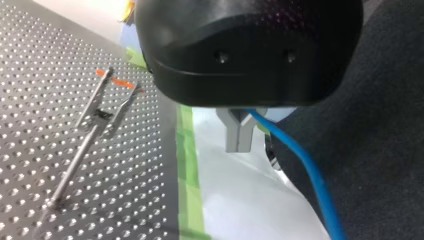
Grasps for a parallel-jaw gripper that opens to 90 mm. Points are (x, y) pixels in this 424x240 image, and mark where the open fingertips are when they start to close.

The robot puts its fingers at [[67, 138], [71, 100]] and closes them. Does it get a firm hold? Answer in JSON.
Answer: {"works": false, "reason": "misses"}

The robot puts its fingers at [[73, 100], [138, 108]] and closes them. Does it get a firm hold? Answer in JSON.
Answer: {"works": true}

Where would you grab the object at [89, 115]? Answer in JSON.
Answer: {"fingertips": [[63, 89], [148, 117]]}

